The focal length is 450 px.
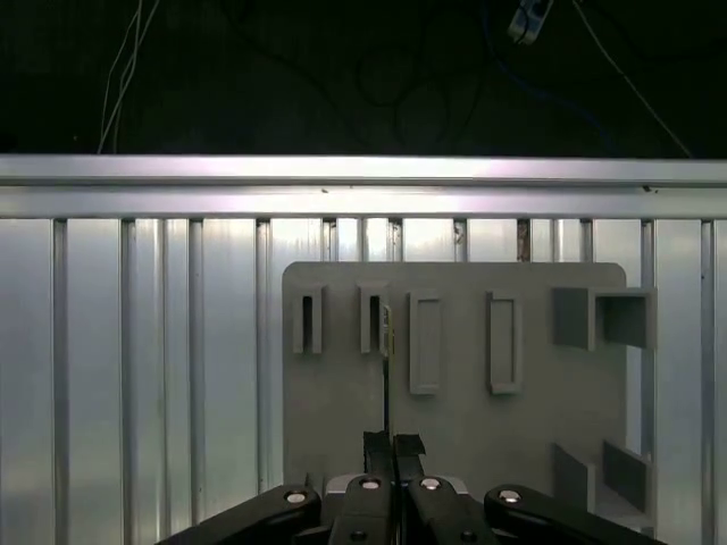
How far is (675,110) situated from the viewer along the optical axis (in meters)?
1.143

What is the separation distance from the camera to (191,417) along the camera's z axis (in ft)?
0.882

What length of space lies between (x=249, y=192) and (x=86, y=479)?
19.7 cm

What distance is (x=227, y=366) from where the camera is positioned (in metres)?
0.269

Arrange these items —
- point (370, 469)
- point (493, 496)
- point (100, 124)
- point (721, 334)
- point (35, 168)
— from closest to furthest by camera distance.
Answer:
1. point (493, 496)
2. point (370, 469)
3. point (35, 168)
4. point (721, 334)
5. point (100, 124)

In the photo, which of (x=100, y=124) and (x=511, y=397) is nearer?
(x=511, y=397)

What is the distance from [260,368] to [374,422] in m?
0.075

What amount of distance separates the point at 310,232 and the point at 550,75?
110.8 centimetres

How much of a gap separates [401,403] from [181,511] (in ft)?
0.485

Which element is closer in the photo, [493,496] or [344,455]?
[493,496]

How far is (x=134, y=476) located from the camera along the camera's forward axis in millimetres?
267

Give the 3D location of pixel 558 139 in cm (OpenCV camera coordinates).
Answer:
(49.6, -35.4, 112.9)

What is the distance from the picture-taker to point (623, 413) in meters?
0.271

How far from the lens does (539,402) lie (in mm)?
268

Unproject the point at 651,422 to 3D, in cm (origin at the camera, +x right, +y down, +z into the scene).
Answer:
(18.3, 9.1, 28.1)

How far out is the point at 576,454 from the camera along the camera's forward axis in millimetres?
268

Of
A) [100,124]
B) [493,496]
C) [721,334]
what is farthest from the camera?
[100,124]

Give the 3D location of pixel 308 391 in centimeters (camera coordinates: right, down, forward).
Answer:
(-3.1, 6.5, 26.3)

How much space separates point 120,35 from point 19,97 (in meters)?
0.284

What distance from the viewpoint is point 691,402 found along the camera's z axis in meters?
0.282

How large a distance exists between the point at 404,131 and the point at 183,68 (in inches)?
22.14

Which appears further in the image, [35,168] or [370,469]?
[35,168]

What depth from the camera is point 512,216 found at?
27.8cm
